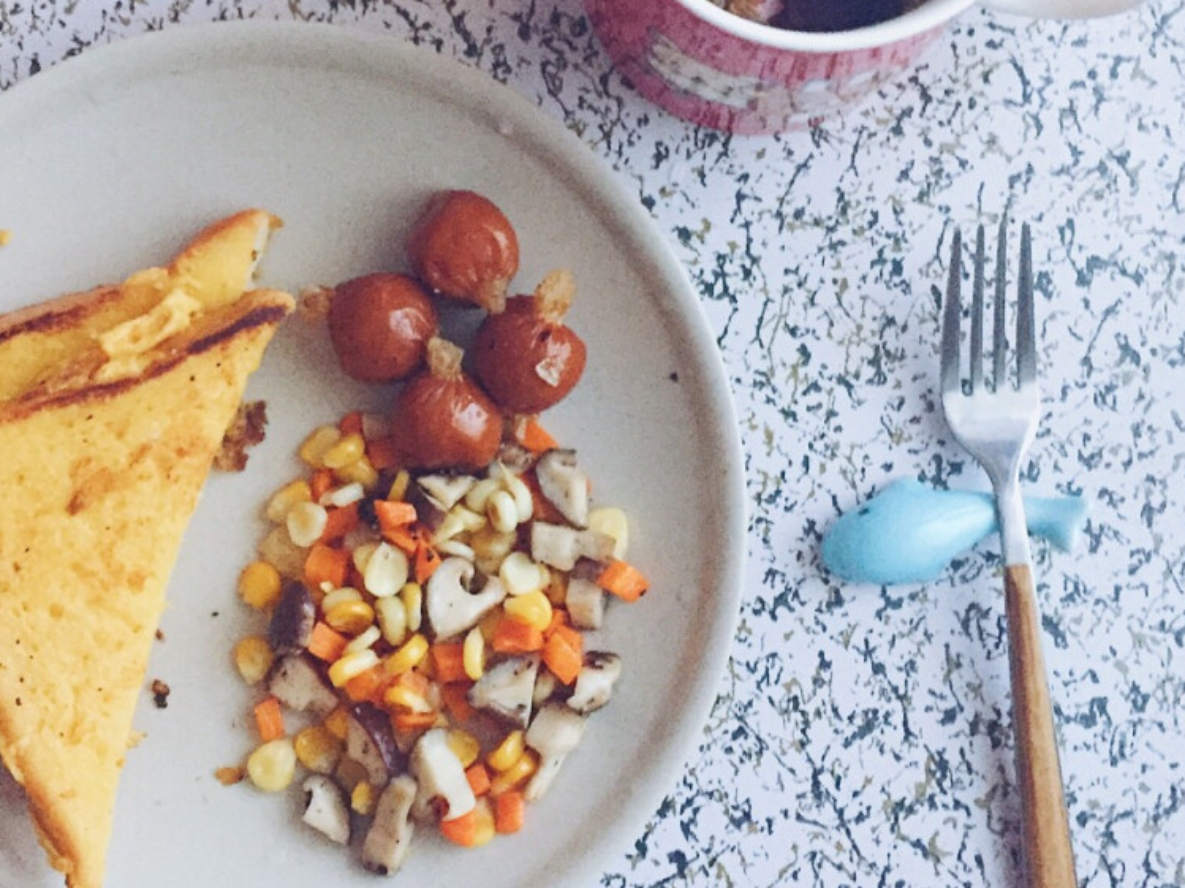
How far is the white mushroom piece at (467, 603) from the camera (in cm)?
46.7
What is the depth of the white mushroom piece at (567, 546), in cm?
46.6
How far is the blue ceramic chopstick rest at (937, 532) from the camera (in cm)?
47.2
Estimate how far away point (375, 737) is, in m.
0.466
